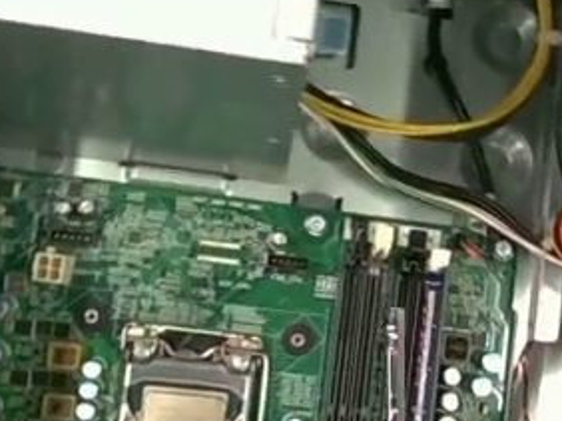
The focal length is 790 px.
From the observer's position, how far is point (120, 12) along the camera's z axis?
0.519 ft

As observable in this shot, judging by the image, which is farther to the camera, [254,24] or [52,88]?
[52,88]

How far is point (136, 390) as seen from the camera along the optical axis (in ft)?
0.922

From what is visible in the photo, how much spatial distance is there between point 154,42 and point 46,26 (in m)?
0.020

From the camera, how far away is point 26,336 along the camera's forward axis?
288mm

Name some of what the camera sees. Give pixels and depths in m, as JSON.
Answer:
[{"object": "green motherboard", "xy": [20, 382], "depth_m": 0.285}, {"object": "long black memory sockets", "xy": [353, 402], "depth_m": 0.283}]

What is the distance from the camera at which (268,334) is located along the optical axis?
29.0 cm

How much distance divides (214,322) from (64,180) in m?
0.075

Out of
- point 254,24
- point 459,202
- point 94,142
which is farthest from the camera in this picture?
point 459,202

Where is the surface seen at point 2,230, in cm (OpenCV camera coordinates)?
(-9.9, 0.8, 29.3)

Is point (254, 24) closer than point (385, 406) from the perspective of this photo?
Yes

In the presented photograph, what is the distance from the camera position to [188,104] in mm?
204

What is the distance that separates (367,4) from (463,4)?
0.039 meters

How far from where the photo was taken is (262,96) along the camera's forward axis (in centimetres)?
18.5

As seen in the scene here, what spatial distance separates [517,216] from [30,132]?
0.181 metres

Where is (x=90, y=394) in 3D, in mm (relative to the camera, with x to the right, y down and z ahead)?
(-66, 64, 278)

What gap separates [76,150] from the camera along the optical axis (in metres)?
0.289

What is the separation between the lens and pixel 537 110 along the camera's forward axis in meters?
0.311
